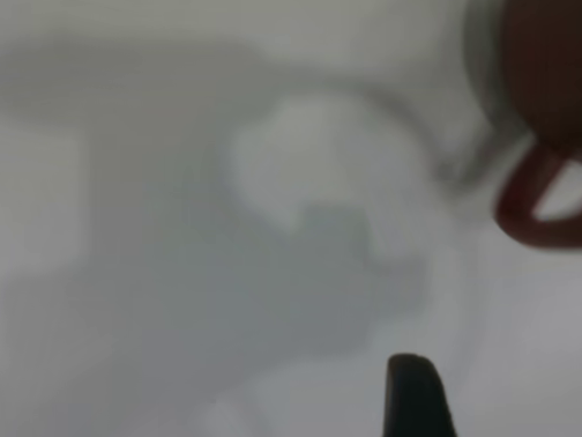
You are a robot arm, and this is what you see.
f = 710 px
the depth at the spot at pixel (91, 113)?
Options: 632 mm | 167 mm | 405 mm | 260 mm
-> 260 mm
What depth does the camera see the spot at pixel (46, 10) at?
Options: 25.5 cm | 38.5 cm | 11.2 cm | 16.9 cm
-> 25.5 cm
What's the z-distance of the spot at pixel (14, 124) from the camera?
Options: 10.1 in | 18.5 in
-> 10.1 in
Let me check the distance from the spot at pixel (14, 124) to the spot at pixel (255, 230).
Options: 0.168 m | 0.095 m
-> 0.095 m
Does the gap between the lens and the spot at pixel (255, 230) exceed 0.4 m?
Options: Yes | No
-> No
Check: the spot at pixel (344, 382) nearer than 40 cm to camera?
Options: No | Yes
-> Yes
